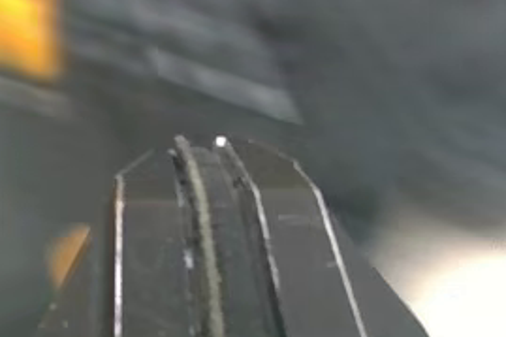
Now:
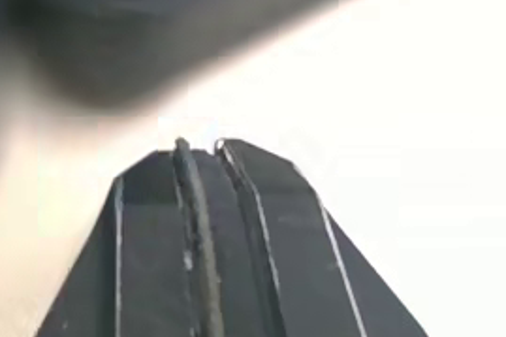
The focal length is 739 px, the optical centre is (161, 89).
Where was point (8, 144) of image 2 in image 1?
[425, 258]
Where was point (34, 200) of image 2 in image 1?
[450, 308]
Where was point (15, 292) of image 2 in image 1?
out of view
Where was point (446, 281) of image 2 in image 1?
out of view
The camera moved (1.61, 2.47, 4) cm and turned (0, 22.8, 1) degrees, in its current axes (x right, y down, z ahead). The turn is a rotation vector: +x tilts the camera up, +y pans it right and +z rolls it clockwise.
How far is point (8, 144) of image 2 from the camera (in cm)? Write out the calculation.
Match in image 1: (425, 258)
Lens distortion: small
Without the rotation = (425, 258) rotated by (0, -22.8, -1) degrees = (123, 246)
Disparity in x = 123 - 8 = 115 px
Pixels from centre = 123 - 161 = -38 px
Depth = (focal length · move right - pixels from centre · move ahead) / disparity = (739 · 1.61 - (-38) · 4) / 115 = (1189.79 - (-152)) / 115 = 1341.79 / 115 = 11.7 cm
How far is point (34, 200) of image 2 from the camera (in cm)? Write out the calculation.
Match in image 1: (450, 308)
Lens distortion: small
Without the rotation = (450, 308) rotated by (0, -22.8, -1) degrees = (146, 291)
Disparity in x = 146 - 34 = 112 px
Pixels from centre = 146 - 161 = -15 px
Depth = (focal length · move right - pixels from centre · move ahead) / disparity = (739 · 1.61 - (-15) · 4) / 112 = (1189.79 - (-60)) / 112 = 1249.79 / 112 = 11.2 cm
